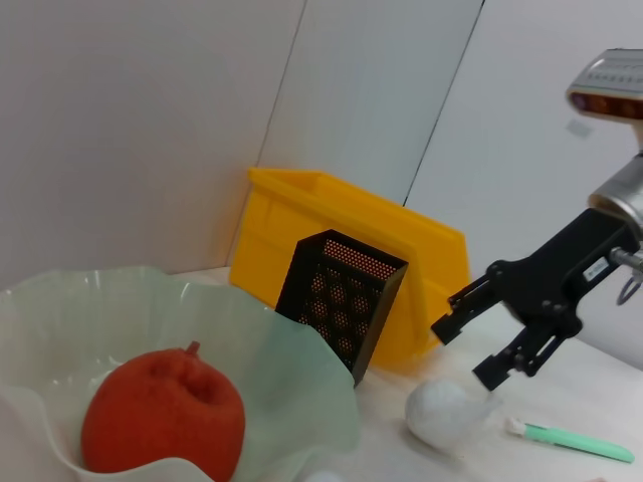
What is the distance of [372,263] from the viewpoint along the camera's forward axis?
0.495 m

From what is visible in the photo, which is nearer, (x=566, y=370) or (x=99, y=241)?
(x=99, y=241)

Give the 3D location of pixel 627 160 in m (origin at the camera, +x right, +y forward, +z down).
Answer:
(0.412, 0.815, -0.111)

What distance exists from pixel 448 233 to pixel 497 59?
0.393m

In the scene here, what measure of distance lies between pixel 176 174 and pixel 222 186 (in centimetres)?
6.7

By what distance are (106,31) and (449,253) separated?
1.237ft

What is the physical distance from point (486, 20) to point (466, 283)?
1.530 feet

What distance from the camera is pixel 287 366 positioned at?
1.382 ft

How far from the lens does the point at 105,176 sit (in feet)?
1.575

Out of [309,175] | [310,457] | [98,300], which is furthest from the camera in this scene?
[309,175]

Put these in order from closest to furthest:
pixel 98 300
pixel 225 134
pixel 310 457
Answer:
pixel 310 457 < pixel 98 300 < pixel 225 134

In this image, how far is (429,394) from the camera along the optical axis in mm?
434

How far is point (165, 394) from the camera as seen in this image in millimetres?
308

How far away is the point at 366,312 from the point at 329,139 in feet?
1.095

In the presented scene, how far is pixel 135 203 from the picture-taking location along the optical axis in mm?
516

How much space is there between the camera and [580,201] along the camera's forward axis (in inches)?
33.42

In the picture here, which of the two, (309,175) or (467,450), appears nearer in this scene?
(467,450)

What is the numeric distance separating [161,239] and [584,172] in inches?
23.21

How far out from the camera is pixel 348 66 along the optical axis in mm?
688

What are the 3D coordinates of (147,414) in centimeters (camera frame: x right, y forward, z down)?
(-8.2, 30.0, 8.3)

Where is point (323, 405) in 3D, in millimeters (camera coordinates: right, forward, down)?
(5, 382, 100)

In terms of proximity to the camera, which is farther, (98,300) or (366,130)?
(366,130)

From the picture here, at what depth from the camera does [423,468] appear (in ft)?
1.394
